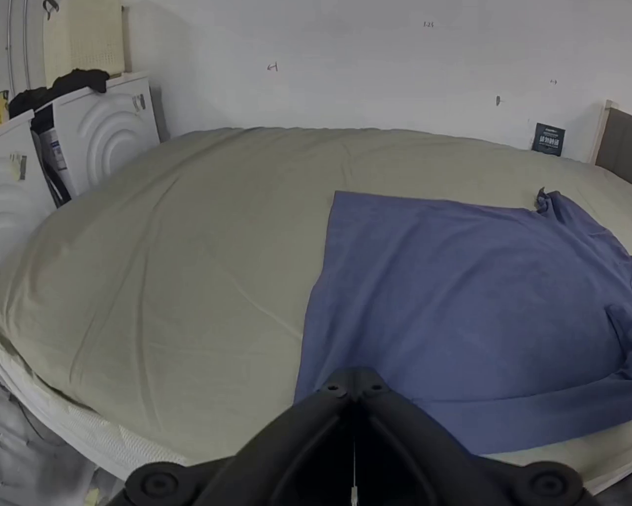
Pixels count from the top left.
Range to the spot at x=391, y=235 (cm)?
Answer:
44.1 cm.
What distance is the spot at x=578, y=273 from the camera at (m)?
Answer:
0.337 m.
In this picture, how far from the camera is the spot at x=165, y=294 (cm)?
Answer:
36.7 cm.
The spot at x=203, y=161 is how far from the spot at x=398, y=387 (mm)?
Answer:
804 mm.
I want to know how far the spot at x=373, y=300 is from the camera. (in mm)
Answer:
339 mm.
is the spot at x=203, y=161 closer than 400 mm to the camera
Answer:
No.
